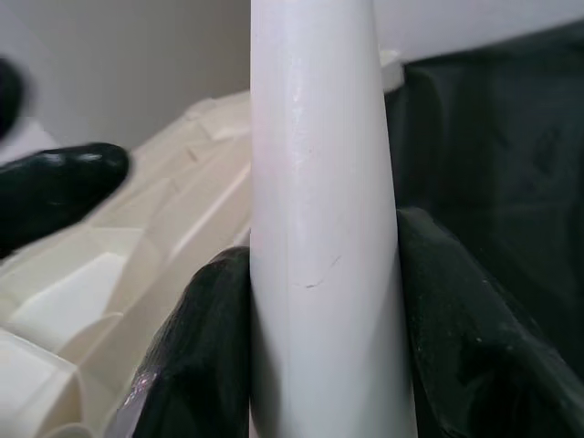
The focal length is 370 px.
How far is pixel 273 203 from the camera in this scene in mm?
75

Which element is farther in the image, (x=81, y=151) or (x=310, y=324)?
(x=81, y=151)

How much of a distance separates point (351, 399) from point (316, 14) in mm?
78

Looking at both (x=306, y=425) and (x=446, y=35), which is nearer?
(x=306, y=425)

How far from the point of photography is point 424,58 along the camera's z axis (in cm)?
49.6

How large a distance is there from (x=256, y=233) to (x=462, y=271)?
0.039 meters

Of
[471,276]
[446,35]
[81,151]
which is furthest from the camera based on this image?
[446,35]

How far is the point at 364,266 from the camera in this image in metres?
0.071

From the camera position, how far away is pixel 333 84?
7.8 cm

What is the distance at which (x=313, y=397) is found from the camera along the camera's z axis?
66 mm

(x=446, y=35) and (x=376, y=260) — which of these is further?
(x=446, y=35)

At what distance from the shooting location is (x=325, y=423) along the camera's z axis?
64mm

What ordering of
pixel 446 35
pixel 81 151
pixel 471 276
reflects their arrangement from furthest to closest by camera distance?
pixel 446 35, pixel 81 151, pixel 471 276

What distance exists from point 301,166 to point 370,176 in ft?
0.048

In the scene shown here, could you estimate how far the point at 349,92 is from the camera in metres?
0.079

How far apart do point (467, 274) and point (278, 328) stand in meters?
0.035

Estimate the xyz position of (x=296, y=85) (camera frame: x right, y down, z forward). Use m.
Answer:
(0.001, -0.027, 0.078)

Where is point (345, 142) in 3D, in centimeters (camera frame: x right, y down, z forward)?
(1.1, -1.5, 7.6)

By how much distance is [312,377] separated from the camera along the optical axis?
0.218 feet

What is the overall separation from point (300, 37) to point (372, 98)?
20 mm

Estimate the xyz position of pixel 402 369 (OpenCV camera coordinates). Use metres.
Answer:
(0.021, 0.030, 0.071)

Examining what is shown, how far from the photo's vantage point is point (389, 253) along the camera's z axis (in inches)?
2.93
